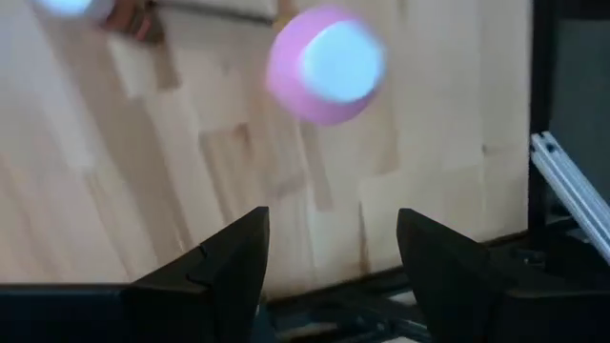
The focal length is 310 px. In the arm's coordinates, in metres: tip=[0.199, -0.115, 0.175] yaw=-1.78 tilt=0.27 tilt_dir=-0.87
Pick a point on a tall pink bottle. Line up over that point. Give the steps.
Tall pink bottle: pixel (325, 63)
Where the gripper would land: (287, 168)
Offset right in the image ≈ -0.002 m
Offset up in the image ≈ 0.058 m
Image right, in the arm's axes = (cos(yaw), sin(yaw)) = (cos(-1.78), sin(-1.78)) = (-0.208, -0.978)
Image up, in the arm's axes = (-sin(yaw), cos(yaw)) = (0.978, -0.208)
Move = offset right × image right + offset up × image up = -0.002 × (-0.208, -0.978) + 0.058 × (0.978, -0.208) = (0.057, -0.010) m
Target = tip + move = (0.199, -0.115) + (0.057, -0.010) = (0.256, -0.125) m
Distance to move = √(0.057² + (-0.010)²) = 0.058 m
Already lined up (within 0.02 m)? 0.058 ≥ 0.02, so no
